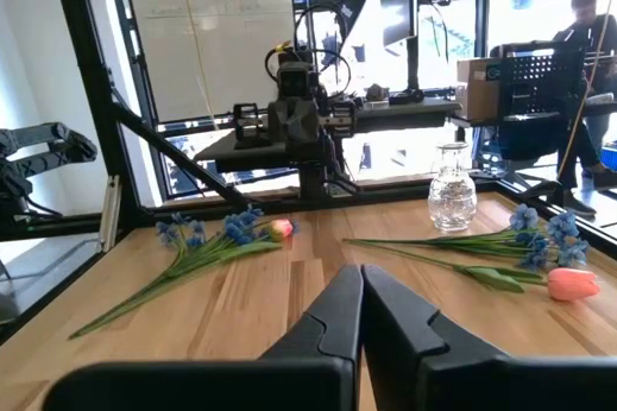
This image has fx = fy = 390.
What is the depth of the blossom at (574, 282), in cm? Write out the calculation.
Real span ≈ 3.1 cm
Edge pixels: (574, 270), (574, 299)
Apparent span = 299 - 270 = 29 px
Distance from the camera = focal length * real span / apparent span = 390 * 3.1 / 29 = 41.7 cm
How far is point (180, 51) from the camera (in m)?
2.84
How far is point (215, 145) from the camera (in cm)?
125.2
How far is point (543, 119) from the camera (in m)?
2.37
